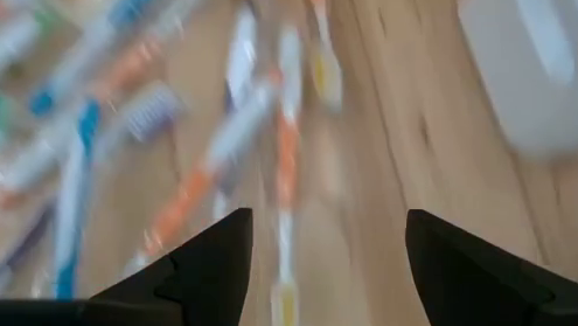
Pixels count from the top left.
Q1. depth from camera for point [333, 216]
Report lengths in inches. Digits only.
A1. 8.3

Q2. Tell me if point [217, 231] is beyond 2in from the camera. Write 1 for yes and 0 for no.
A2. 1

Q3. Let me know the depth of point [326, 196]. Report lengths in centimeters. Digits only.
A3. 21.2

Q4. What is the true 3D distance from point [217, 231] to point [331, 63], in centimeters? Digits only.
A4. 16.6

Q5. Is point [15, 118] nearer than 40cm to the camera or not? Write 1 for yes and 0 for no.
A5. 1

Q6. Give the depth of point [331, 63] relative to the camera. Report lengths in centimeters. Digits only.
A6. 22.9

